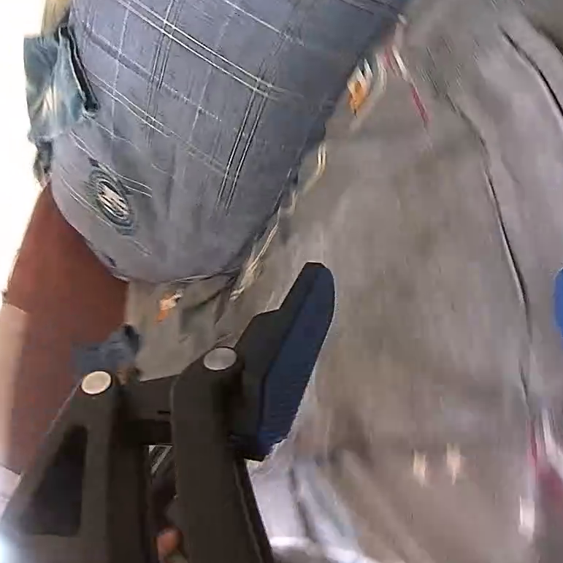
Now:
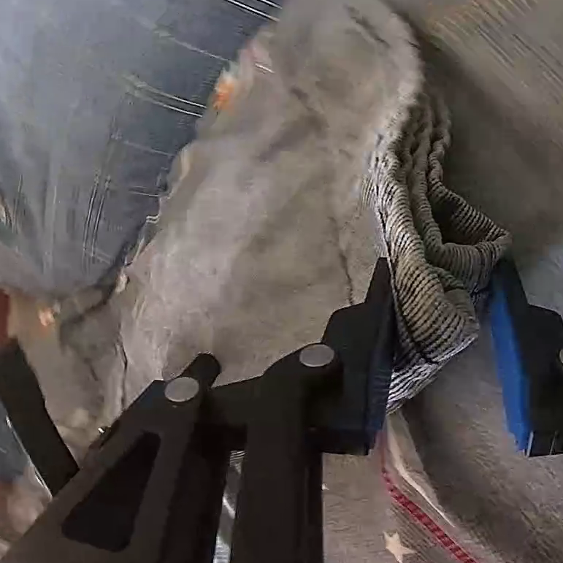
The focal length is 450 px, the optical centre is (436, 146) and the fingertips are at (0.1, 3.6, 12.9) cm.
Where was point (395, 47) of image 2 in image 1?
[553, 73]
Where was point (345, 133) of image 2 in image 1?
[509, 153]
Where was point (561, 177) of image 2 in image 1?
out of view
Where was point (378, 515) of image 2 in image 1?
[519, 495]
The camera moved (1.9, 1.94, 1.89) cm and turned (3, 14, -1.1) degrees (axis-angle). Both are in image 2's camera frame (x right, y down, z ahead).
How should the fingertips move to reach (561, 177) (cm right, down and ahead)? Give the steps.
Same point in image 1: out of view, so can't triangulate
Depth by eye ~ 13.4 cm
Right of the camera = (x - centre x) * depth / focal length = (561 - 436) * 13.4 / 450 = 3.7 cm
Down from the camera = (y - centre y) * depth / focal length = (177 - 146) * 13.4 / 450 = 0.9 cm
From the fingertips = (right, down, depth) - fingertips = (3.7, 0.9, 13.4) - (0.1, 3.6, 12.9) = (3.6, -2.7, 0.5) cm
Between the fingers? no
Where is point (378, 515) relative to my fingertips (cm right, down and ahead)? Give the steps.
Same point in image 1: (519, 495)
Lens distortion: too large to triangulate
Depth by eye ~ 12.9 cm
Right of the camera ~ -2.2 cm
Down from the camera ~ 14.3 cm
From the fingertips = (right, down, depth) - fingertips = (-2.2, 14.3, 12.9) - (0.1, 3.6, 12.9) = (-2.3, 10.7, 0.0) cm
Between the fingers? no
